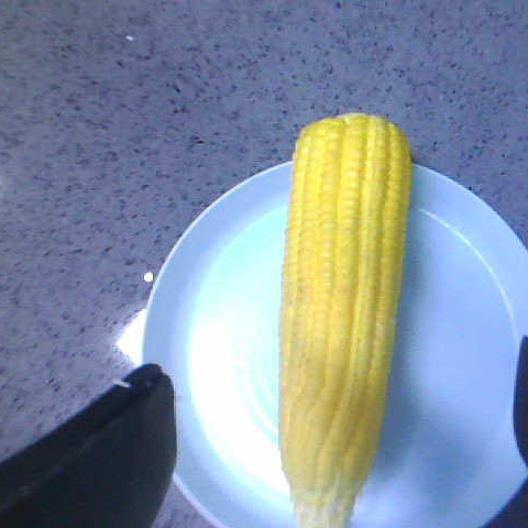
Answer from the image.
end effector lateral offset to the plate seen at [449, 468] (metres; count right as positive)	0.05
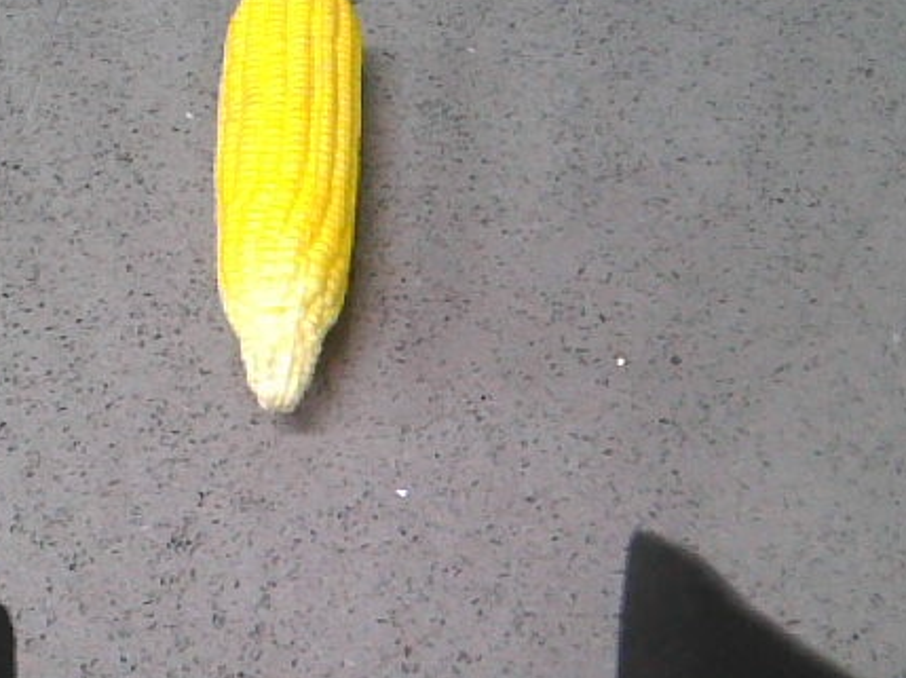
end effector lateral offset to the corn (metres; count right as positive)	-0.01
